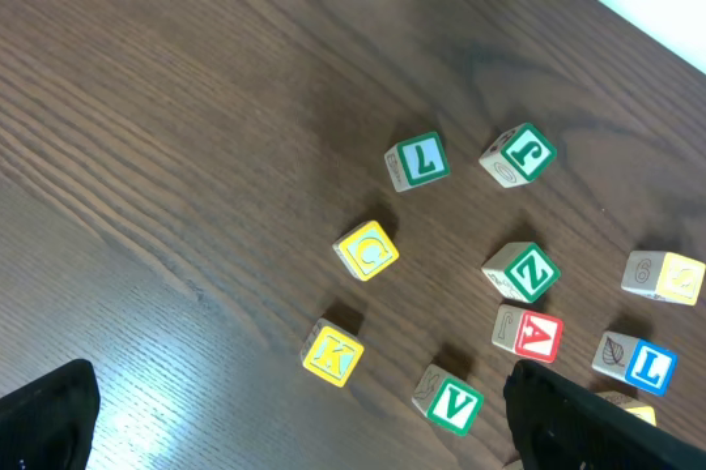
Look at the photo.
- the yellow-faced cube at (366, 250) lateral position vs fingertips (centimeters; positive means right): 4
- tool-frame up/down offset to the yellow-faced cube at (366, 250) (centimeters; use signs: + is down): 6
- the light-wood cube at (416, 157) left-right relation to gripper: right
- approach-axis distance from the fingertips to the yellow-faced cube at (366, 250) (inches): 7
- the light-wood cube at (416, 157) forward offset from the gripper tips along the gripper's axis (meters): 0.20
